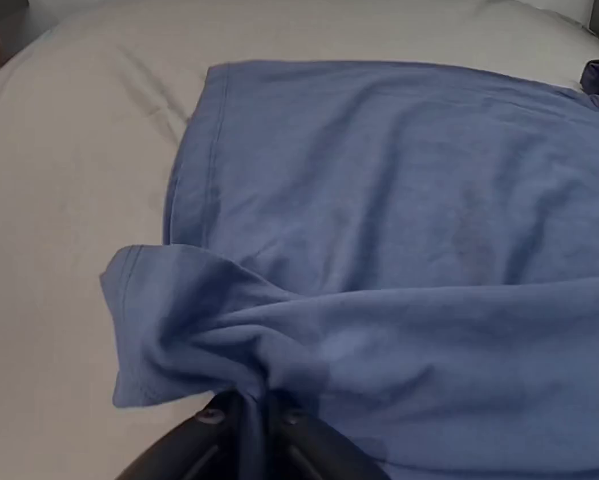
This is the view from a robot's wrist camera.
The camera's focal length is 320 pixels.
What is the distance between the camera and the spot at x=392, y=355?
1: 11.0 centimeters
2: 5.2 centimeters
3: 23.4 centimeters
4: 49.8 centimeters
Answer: 1
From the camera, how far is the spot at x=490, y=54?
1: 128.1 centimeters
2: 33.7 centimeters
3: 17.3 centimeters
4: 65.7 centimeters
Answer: 2
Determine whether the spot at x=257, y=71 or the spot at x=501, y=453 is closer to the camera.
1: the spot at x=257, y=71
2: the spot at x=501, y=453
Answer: 2
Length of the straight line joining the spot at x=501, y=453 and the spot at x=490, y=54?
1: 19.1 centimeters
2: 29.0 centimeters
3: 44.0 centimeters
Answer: 3
